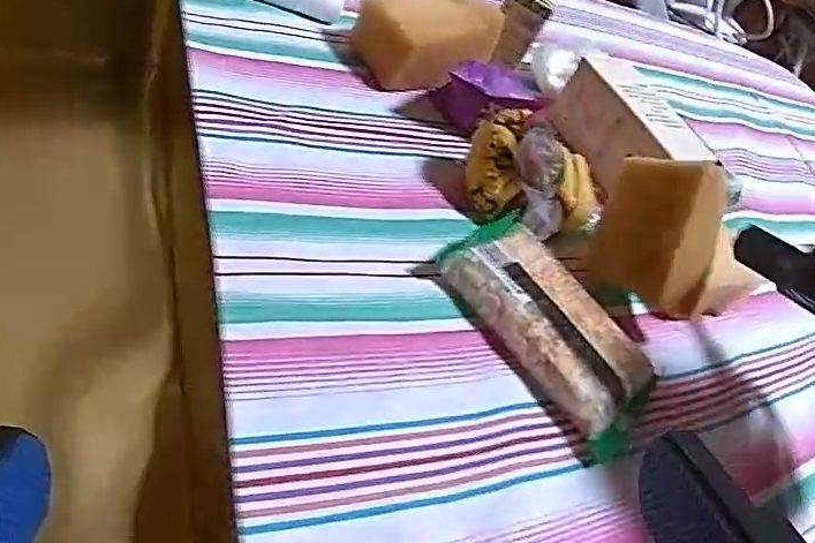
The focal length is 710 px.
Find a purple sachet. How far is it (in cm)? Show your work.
Position in the image: (472, 91)
Edges: (438, 108), (519, 78)
Size in the image = √((519 - 438)² + (108 - 78)²) = 86 px
Physical size ≈ 4.9 cm
Depth = focal length · physical size / size in the image = 710 · 4.9 / 86 = 40.5 cm
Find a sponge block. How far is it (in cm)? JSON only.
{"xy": [407, 39], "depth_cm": 37.8}
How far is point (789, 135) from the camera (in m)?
0.61
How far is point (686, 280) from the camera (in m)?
0.30
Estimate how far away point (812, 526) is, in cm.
27.2
